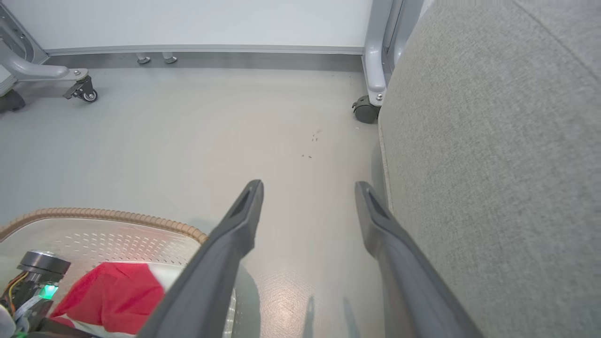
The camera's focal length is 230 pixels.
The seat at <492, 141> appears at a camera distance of 140 mm.
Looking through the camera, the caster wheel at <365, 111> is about 514 mm away.
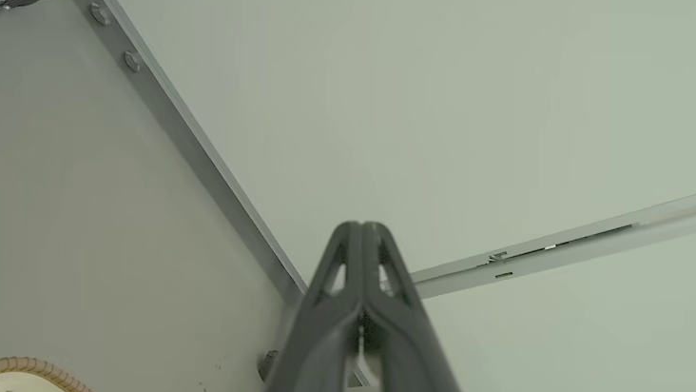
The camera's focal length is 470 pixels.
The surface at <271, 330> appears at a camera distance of 960 mm.
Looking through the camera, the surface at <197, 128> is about 821 mm away.
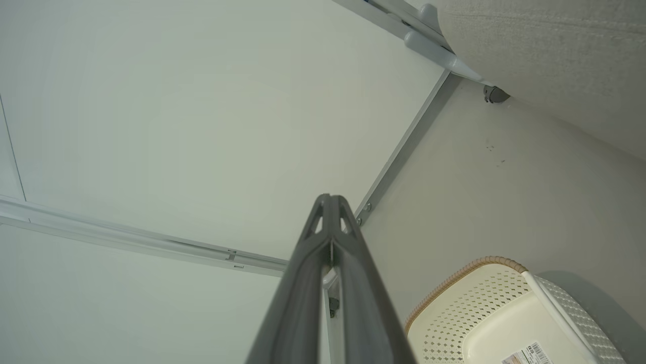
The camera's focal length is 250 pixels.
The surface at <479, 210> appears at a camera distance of 582 mm.
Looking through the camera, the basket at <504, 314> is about 450 mm away.
